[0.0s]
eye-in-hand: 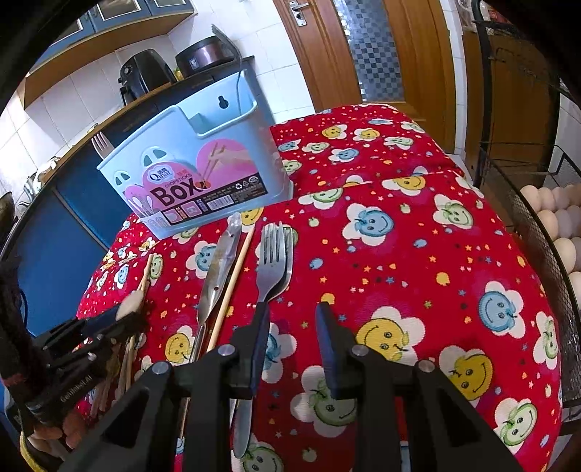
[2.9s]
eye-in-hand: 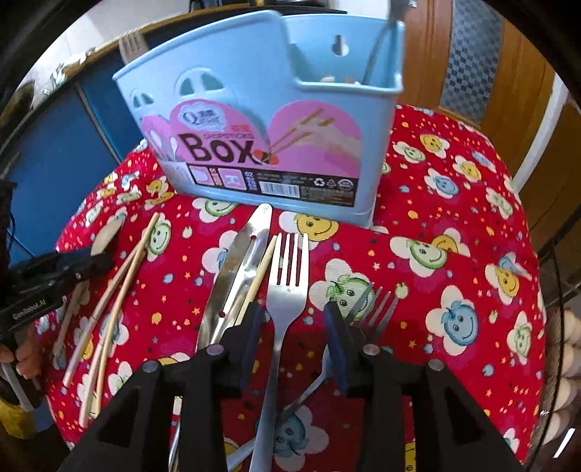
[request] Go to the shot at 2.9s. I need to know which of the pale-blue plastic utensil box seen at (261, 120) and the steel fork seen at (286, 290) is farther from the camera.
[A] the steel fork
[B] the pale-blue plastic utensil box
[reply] [A]
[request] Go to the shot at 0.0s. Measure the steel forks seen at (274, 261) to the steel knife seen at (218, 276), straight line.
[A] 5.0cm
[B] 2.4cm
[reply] [A]
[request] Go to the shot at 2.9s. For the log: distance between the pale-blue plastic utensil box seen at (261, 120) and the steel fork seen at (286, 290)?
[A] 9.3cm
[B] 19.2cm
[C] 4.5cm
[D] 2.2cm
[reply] [A]
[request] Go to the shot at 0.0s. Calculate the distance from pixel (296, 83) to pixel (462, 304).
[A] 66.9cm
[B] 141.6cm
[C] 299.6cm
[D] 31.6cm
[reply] [B]
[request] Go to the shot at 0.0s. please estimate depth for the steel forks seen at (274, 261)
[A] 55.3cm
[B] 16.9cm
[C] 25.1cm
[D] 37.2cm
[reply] [B]
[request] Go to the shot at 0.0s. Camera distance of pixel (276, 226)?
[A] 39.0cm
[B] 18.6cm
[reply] [B]
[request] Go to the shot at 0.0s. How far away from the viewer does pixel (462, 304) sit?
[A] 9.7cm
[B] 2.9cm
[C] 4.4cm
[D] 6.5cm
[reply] [A]
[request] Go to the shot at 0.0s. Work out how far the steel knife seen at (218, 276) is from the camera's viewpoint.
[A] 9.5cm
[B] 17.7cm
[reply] [B]
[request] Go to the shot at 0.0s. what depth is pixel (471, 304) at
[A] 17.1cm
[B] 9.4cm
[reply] [B]
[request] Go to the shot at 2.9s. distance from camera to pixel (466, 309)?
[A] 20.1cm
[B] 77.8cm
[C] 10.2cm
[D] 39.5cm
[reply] [C]
